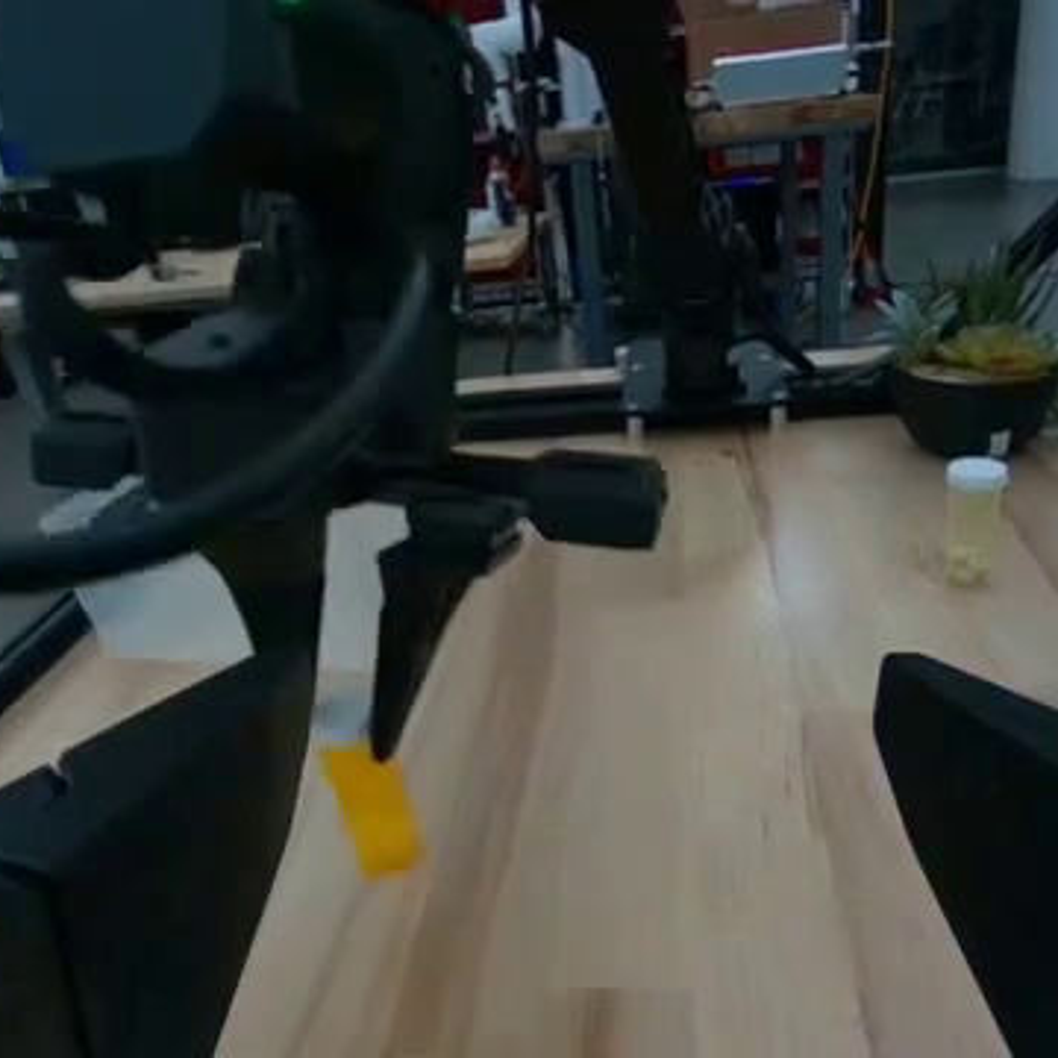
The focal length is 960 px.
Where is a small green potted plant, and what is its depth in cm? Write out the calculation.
Pixel: (994, 380)
Opposite edges: (957, 278), (1021, 449)
Span in pixels = sqrt((1021 - 957)^2 + (449 - 278)^2) = 183 px
Actual span: about 12.2 cm
Distance from the camera = focal length * actual span / span in pixels = 960 * 12.2 / 183 = 64.0 cm
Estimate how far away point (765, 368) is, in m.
0.74
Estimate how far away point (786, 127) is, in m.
2.07
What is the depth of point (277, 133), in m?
0.20
